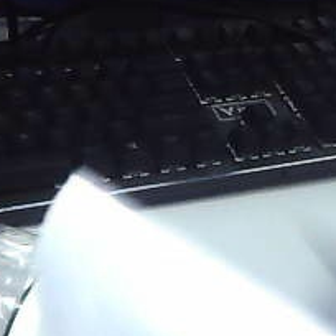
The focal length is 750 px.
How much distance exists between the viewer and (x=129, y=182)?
0.432 m

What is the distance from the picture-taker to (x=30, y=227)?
42.3 cm

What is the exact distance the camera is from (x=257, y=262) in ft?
1.406

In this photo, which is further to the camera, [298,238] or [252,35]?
[252,35]

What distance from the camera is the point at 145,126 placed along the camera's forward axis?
0.452 meters

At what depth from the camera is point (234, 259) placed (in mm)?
428

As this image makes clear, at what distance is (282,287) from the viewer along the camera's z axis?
41.5 centimetres

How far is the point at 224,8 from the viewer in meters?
0.574

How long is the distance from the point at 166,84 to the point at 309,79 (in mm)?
103

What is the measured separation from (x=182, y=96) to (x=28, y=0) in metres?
0.178

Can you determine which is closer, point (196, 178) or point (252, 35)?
point (196, 178)

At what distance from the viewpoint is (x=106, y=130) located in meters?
0.445

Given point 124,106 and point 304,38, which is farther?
point 304,38

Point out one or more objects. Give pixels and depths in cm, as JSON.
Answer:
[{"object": "keyboard", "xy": [96, 111], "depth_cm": 45.2}]

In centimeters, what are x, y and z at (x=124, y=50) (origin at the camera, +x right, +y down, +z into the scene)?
(-3.0, -8.0, 50.8)

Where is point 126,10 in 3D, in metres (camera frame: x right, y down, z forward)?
(-0.031, -0.117, 0.555)

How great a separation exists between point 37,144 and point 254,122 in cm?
14.2

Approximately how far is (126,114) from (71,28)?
0.116 m
